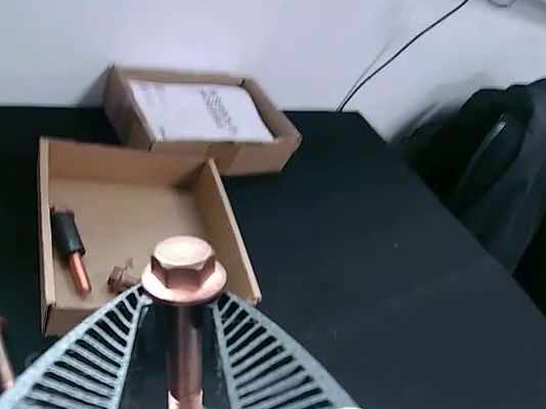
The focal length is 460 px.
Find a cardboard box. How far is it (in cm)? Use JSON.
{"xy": [132, 198], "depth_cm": 42.0}
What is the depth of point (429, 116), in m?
0.83
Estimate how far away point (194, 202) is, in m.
0.45
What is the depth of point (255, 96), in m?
0.56
